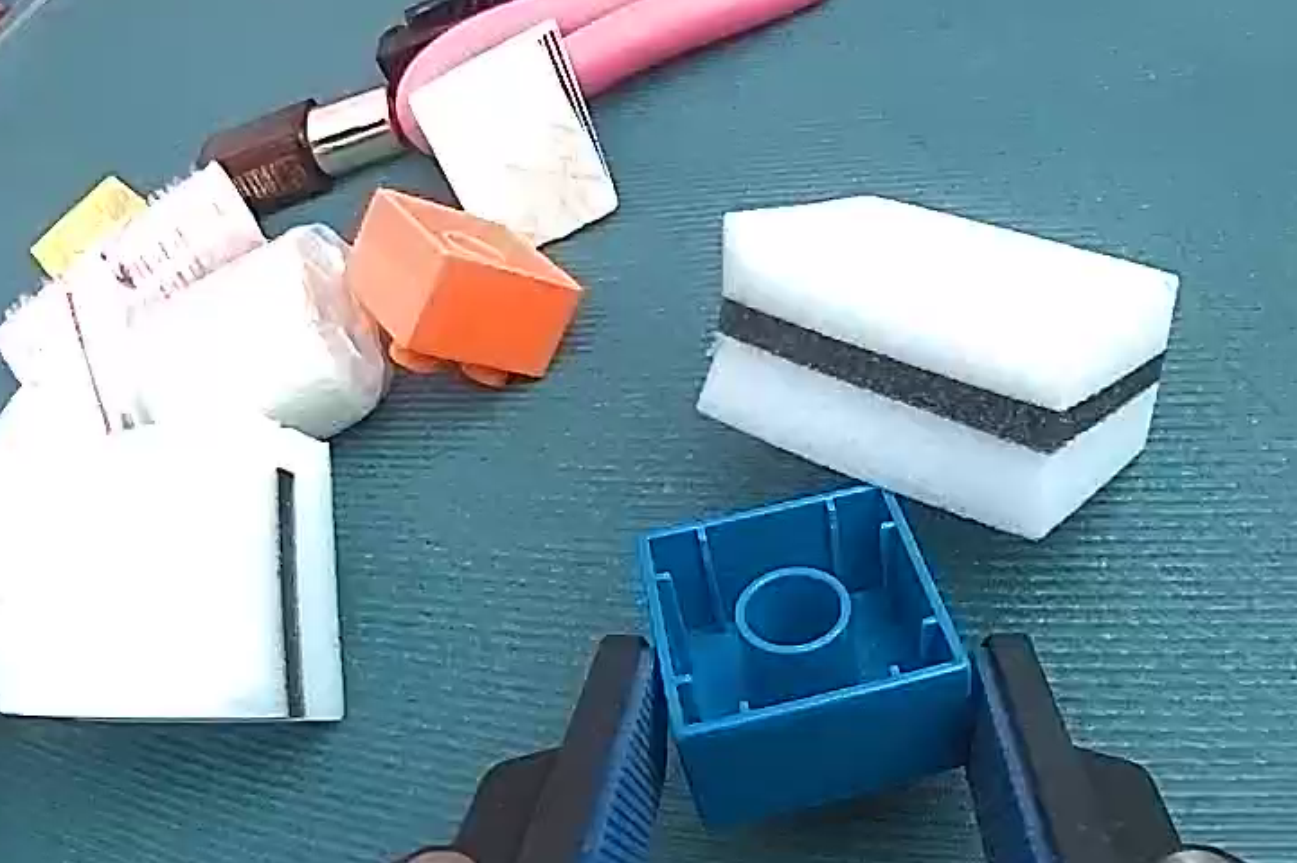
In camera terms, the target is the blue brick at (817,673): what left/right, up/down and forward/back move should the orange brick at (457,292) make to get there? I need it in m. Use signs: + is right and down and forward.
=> 0.060, 0.046, -0.064
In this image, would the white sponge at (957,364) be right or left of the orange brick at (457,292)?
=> right
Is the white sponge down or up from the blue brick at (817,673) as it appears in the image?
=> up
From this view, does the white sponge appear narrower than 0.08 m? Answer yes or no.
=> Yes.
